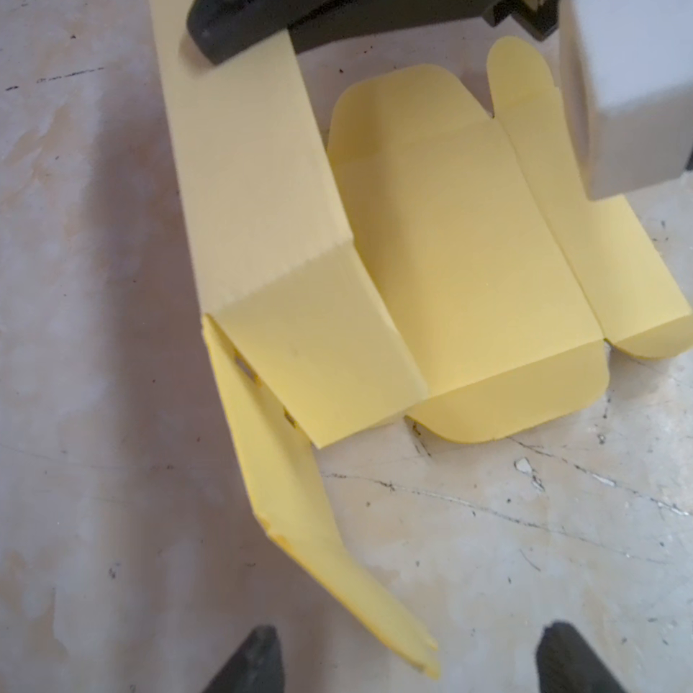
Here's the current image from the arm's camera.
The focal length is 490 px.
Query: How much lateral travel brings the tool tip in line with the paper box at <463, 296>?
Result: right by 1.0 in
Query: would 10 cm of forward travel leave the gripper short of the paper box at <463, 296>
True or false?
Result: true
